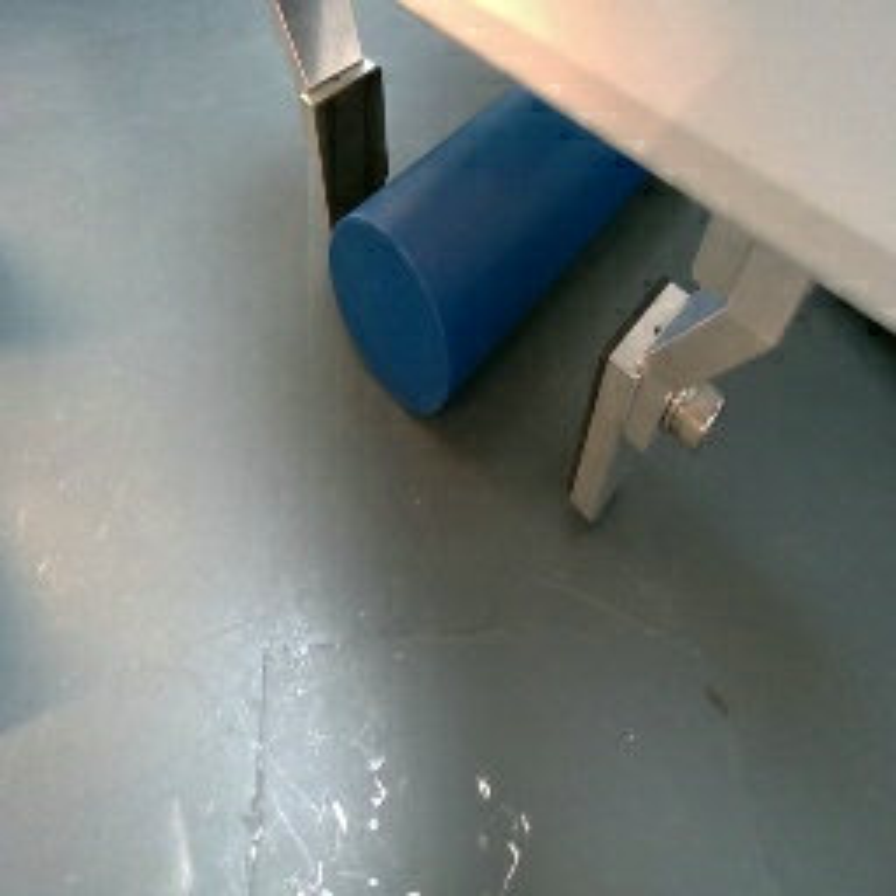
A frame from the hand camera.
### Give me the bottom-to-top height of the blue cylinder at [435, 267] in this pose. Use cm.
4.0

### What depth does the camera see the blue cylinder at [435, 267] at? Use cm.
11.5

